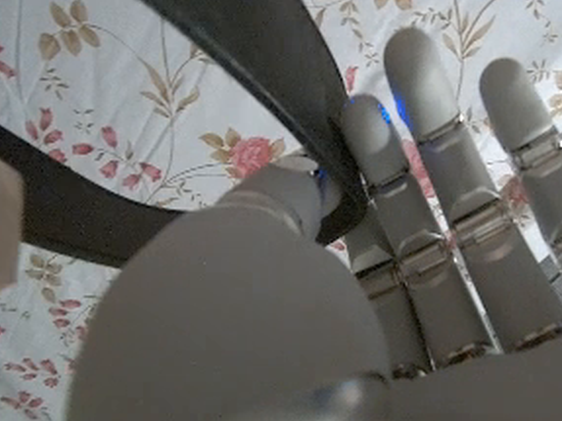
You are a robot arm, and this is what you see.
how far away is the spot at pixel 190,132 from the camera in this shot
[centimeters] I'd say 55.8 cm.
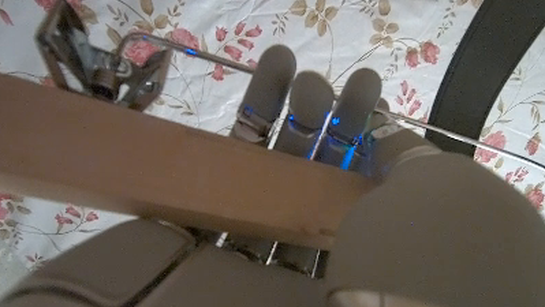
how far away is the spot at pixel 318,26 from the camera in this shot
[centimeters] I'd say 48.5 cm.
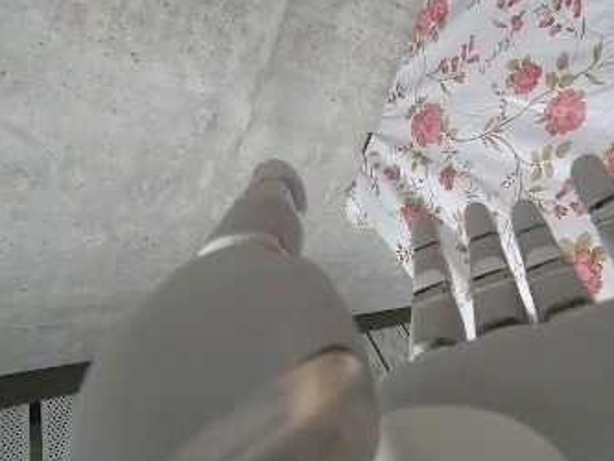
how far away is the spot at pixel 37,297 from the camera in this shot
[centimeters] I'd say 101.2 cm.
